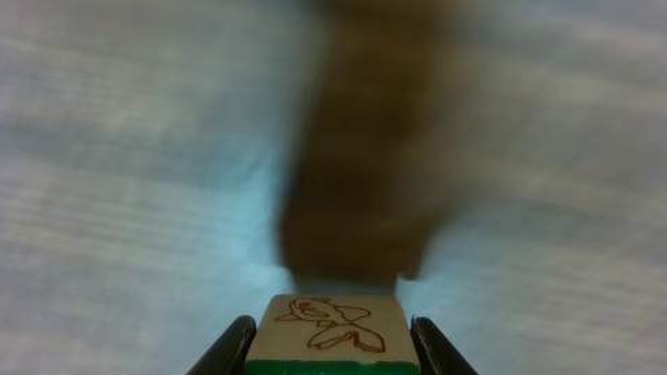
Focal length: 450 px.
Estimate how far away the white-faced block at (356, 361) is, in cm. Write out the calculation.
Real size ~ 2.9 cm
Edge pixels: (247, 361), (418, 361)
Size in pixels = 418 - 247 = 171 px
Depth = focal length * real size / size in pixels = 450 * 2.9 / 171 = 7.6 cm
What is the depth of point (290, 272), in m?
0.11
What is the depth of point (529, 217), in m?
0.10
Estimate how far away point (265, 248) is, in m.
0.11
